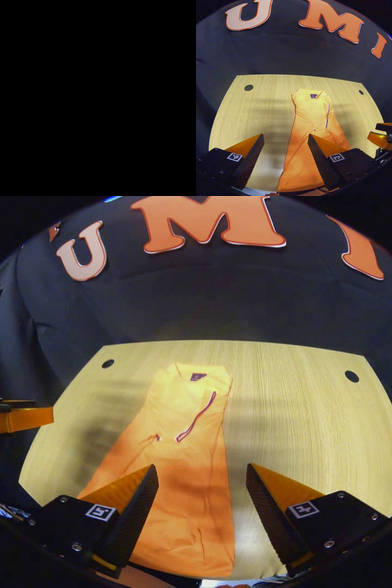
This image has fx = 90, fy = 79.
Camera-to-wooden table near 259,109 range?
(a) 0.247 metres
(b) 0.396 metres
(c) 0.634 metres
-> b
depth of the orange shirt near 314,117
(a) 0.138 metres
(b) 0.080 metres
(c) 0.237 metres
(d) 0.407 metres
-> d
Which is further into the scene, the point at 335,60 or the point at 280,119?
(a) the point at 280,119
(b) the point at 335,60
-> b
